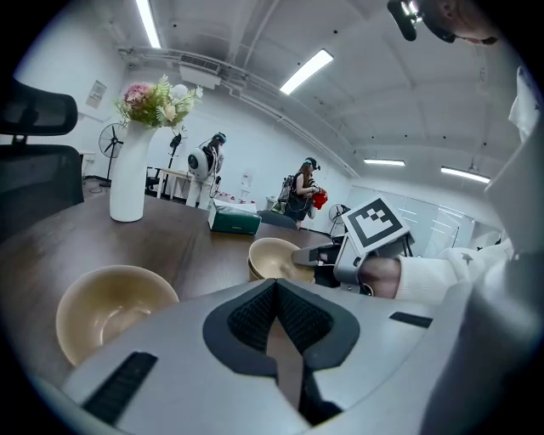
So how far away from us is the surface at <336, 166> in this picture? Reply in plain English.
Relative to the camera, the surface at <336, 166> sits at a depth of 396.0 cm.

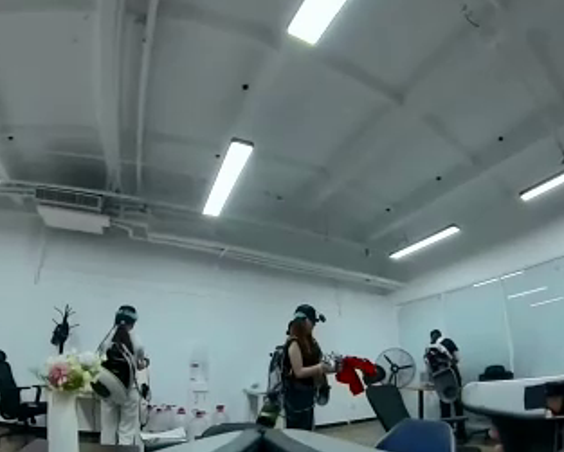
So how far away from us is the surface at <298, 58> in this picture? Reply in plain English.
Relative to the camera, the surface at <298, 58> sits at a depth of 231.7 cm.

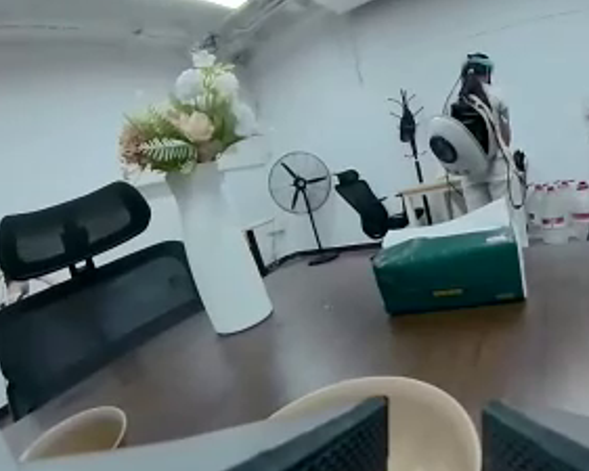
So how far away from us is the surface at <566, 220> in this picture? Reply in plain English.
Relative to the camera, the surface at <566, 220> sits at a depth of 180.2 cm.

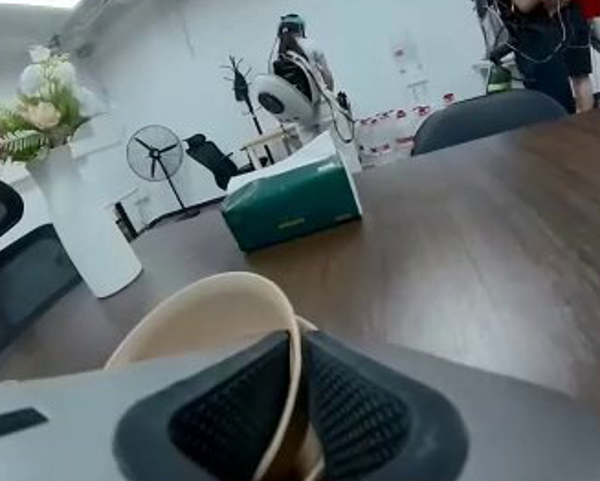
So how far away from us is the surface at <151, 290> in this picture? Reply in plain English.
Relative to the camera, the surface at <151, 290> sits at a depth of 35.2 cm.

